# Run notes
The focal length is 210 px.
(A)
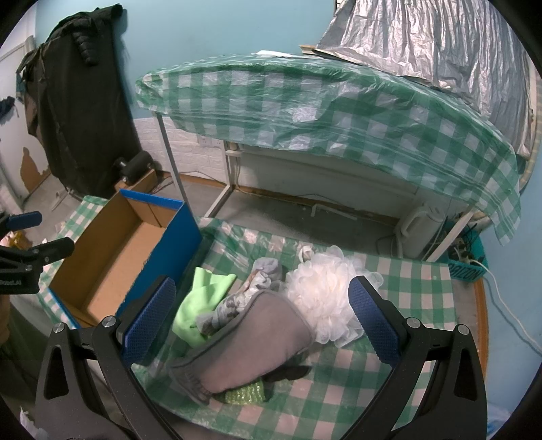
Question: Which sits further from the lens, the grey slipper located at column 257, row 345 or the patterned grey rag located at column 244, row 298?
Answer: the patterned grey rag

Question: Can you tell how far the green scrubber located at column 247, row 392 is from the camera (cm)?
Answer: 22.1 cm

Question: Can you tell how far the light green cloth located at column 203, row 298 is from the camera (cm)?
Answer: 33.1 cm

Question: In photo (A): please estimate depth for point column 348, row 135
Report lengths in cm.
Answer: 33.2 cm

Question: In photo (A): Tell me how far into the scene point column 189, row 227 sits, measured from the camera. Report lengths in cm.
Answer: 38.0 cm

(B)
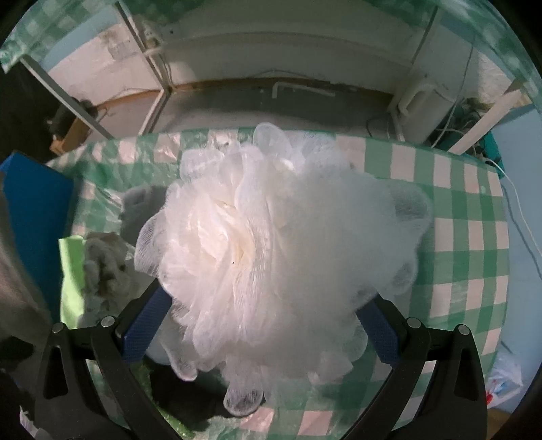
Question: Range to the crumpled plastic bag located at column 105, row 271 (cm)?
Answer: 9.9 cm

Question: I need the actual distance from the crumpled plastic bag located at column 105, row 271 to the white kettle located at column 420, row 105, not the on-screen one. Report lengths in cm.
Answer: 74.5 cm

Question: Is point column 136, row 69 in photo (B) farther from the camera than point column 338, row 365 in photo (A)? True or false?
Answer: true

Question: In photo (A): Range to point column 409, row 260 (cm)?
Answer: 37.3 cm

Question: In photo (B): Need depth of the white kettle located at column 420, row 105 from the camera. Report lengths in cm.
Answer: 41.6 cm

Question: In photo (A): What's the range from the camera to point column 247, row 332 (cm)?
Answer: 25.7 cm

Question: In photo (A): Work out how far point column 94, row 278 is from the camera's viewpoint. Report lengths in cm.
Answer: 36.0 cm

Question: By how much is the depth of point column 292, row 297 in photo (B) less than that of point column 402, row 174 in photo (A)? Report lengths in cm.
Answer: 25.0 cm

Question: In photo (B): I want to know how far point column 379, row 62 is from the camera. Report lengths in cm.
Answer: 44.0 cm

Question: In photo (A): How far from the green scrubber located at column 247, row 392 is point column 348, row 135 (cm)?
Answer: 44.8 cm

